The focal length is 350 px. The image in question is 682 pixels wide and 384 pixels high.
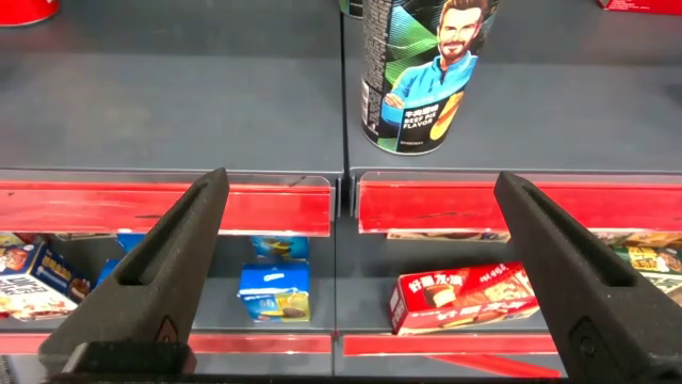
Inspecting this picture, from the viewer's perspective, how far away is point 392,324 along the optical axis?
0.556m

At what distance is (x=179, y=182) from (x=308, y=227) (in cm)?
9.6

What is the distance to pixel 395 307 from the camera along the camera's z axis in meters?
0.531

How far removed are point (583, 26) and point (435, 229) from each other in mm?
283

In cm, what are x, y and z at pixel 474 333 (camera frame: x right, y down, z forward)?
(21.7, 22.7, 55.4)

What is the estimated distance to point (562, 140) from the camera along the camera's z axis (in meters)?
0.262

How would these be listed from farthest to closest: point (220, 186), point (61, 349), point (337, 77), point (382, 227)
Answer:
point (337, 77) > point (382, 227) > point (220, 186) > point (61, 349)

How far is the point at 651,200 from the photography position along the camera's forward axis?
250mm

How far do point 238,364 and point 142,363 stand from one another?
1.877ft

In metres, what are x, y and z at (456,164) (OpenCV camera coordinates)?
(0.084, -0.019, 0.247)

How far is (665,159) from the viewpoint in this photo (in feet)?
0.827

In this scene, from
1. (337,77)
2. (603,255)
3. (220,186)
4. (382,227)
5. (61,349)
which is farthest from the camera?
(337,77)

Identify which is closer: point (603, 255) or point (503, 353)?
point (603, 255)

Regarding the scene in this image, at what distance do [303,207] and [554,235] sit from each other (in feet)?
0.576

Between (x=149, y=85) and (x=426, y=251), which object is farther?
(x=426, y=251)

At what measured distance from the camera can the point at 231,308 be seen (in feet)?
1.794

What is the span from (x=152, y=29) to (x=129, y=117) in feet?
0.418

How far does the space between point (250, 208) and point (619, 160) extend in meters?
0.269

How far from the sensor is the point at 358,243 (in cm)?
63.7

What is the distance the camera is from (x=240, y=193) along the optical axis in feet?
0.793

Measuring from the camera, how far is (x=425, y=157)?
9.84 inches

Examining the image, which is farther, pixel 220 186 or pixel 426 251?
pixel 426 251

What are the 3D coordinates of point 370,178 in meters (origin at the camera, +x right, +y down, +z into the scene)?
(0.021, -0.009, 0.238)
